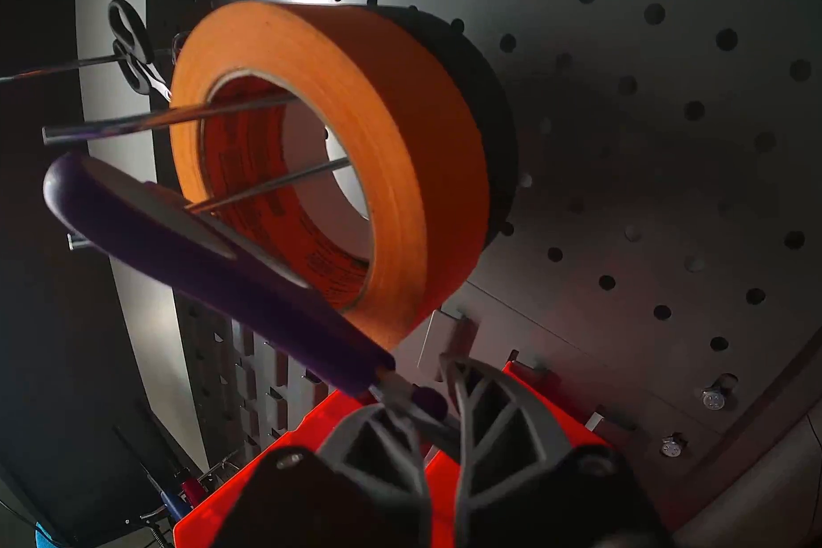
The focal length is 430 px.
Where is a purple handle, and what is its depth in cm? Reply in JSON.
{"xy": [123, 216], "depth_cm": 7.9}
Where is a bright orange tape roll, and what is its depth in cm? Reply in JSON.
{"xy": [379, 90], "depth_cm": 10.3}
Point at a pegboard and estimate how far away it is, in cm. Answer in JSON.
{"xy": [726, 23], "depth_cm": 12.5}
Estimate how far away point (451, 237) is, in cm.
12.3
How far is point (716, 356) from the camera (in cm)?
16.6
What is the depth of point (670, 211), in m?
0.16
